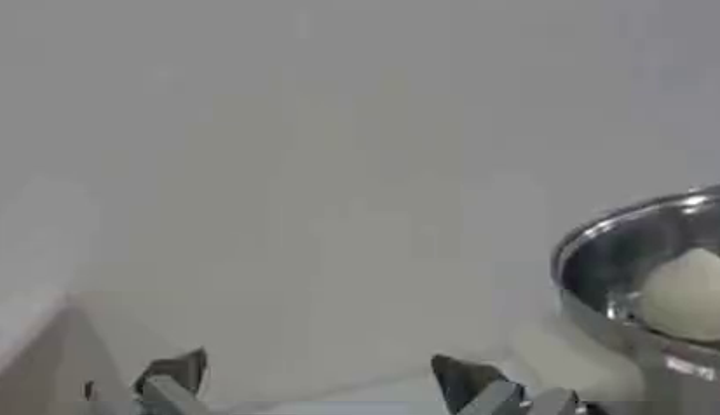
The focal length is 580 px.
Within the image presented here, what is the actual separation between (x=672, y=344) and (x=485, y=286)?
1.374ft

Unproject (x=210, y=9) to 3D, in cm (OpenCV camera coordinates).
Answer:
(-16.3, -21.4, 61.0)

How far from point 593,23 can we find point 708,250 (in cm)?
28.5

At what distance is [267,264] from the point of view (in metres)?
0.679

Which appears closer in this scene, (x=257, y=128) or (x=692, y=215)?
(x=692, y=215)

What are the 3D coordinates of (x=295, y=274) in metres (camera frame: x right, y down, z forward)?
(-0.079, 0.081, 0.685)

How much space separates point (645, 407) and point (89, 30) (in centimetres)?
60.5

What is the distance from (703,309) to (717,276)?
28mm

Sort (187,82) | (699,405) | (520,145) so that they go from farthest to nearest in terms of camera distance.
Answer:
(520,145) → (187,82) → (699,405)

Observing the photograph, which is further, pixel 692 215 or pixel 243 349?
pixel 243 349

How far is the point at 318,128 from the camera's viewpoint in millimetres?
649

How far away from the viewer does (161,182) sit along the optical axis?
644 mm

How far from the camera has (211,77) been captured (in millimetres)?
625

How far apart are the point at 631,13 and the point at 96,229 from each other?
2.097 feet

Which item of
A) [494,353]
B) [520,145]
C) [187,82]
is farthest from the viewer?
[494,353]

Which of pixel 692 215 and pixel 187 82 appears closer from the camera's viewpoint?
pixel 692 215

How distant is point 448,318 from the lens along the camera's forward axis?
714mm

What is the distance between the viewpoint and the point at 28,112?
0.611 m

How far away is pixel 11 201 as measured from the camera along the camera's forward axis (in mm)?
629

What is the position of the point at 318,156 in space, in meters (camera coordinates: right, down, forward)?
(-0.050, -0.058, 0.656)

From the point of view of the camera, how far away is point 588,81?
0.662 m

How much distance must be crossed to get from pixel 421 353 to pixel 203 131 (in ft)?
1.235

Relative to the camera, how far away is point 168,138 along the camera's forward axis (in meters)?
0.634
